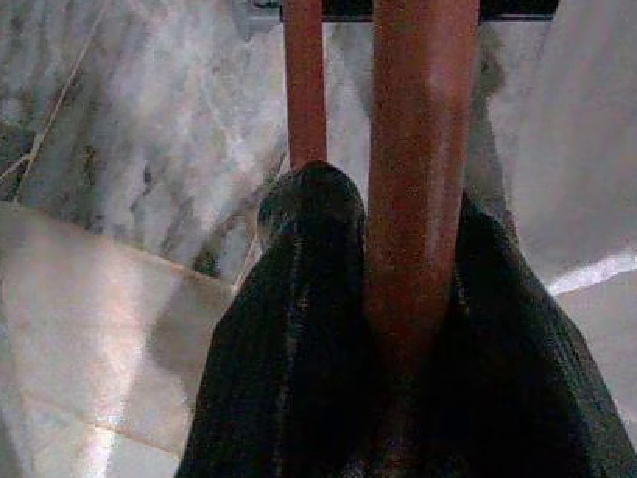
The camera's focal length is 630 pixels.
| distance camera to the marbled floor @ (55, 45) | 76.6 centimetres |
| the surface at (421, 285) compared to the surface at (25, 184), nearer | the surface at (421, 285) |
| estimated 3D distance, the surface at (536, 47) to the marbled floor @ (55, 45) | 59.8 centimetres |
